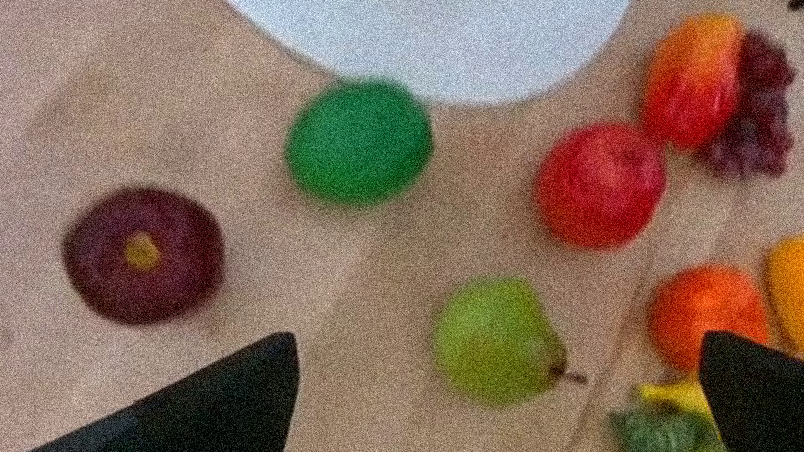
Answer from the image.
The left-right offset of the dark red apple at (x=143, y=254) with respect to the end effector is 5.5 inches to the left.
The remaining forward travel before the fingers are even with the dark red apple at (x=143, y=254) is 4.9 inches.
